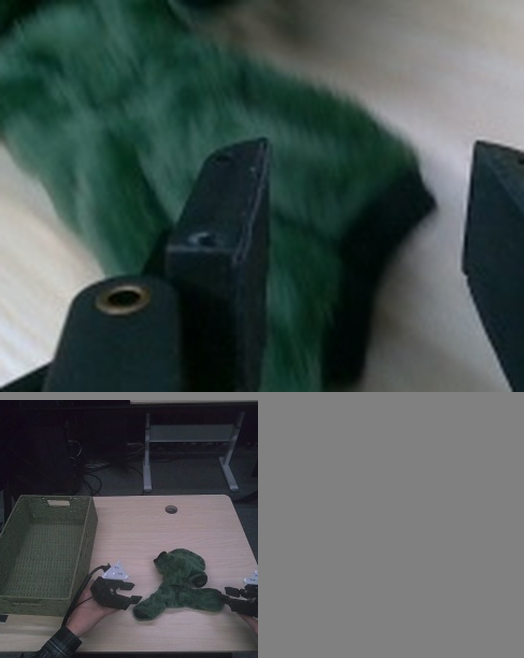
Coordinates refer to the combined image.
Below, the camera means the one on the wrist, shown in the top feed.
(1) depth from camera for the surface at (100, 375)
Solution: 60 millimeters
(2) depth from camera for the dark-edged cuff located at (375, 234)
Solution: 122 millimeters
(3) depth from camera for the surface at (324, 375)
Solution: 132 millimeters
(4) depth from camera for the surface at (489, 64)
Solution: 162 millimeters
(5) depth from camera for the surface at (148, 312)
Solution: 68 millimeters
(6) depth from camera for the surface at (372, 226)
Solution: 121 millimeters
